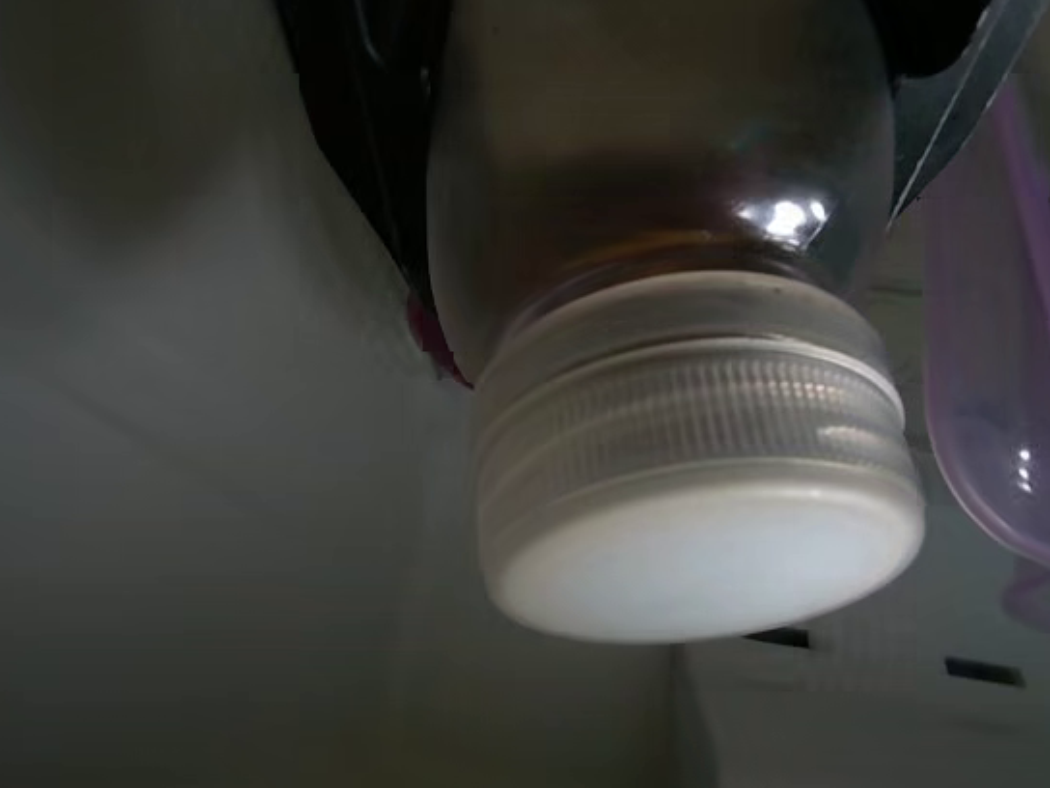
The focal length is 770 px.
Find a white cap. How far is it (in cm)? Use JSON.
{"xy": [697, 476], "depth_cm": 5.7}
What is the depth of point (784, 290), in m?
0.062
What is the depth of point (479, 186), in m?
0.067
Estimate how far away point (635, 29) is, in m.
0.061
